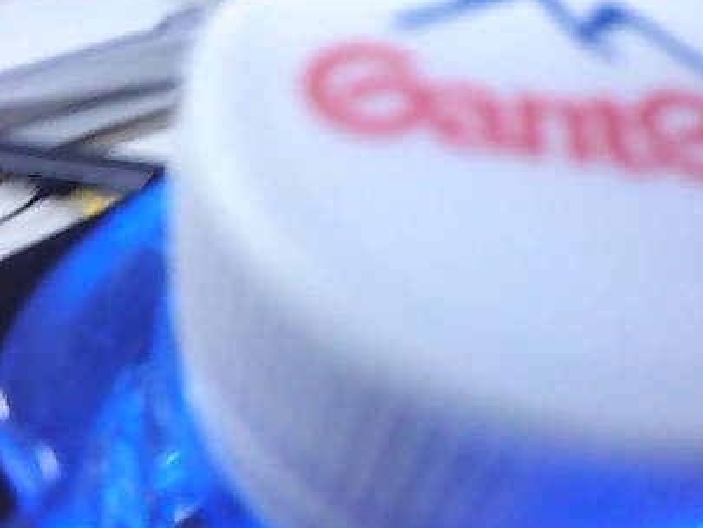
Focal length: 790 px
> Report the point-to-point distance between the spot at pixel (84, 2) and the spot at pixel (160, 92).
A) 6.5 inches B) 3.2 inches C) 13.3 inches
B)
> Give me the depth of the spot at pixel (158, 61).
A) 2.5 inches B) 10.6 inches C) 22.0 inches D) 5.1 inches
C)
> Need depth of the spot at pixel (84, 2) from the camera.
A) 22.3 inches B) 37.9 inches
A)
> Is the spot at pixel (35, 280) nearer to the camera than the spot at pixel (160, 92), or the other way round?
A) the spot at pixel (35, 280) B) the spot at pixel (160, 92)
A)
